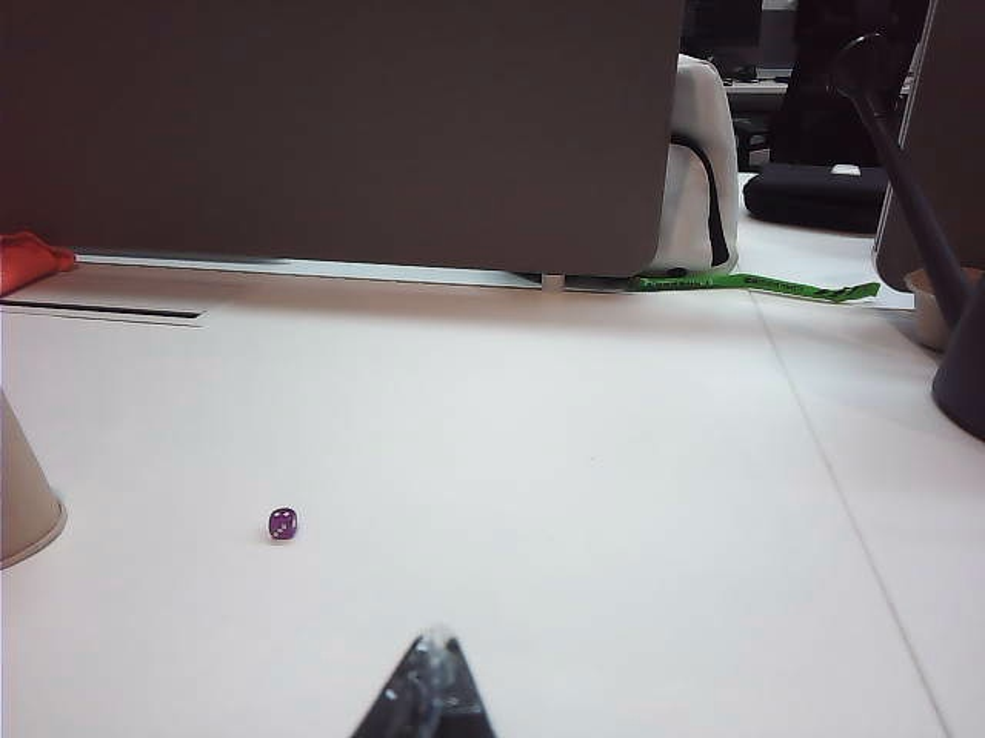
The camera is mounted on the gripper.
(1) How far should the end effector advance along its axis to be level with the tiny dark purple die located at x=282, y=523?
1) 1.9 inches 2) 8.0 inches 3) 5.0 inches 4) 3.1 inches
Solution: 2)
(2) Exercise: find the lateral displacement from the fingertips to the tiny dark purple die located at x=282, y=523.
1) left 4.3 inches 2) right 4.3 inches
Solution: 1)
